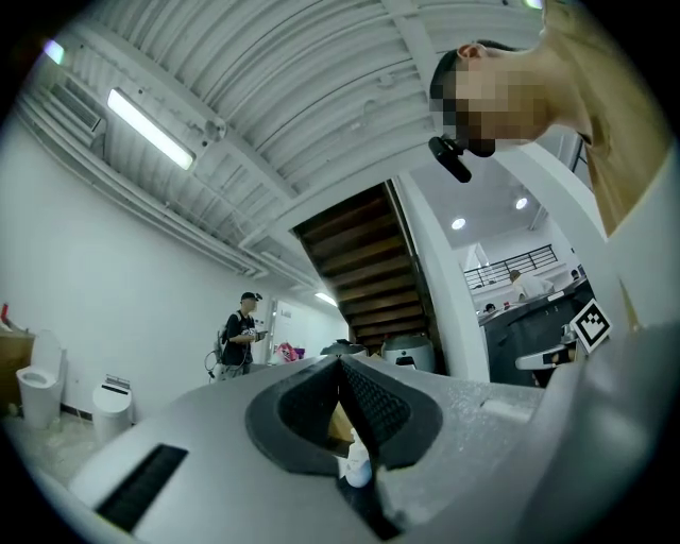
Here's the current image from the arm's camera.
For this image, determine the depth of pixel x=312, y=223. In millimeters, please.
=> 2108 mm
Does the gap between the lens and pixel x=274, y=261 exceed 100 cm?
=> yes
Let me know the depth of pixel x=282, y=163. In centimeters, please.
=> 145.6 cm
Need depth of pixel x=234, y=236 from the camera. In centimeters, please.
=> 235.4 cm
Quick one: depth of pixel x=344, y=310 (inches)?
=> 104.9 in
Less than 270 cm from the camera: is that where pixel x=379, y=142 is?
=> yes
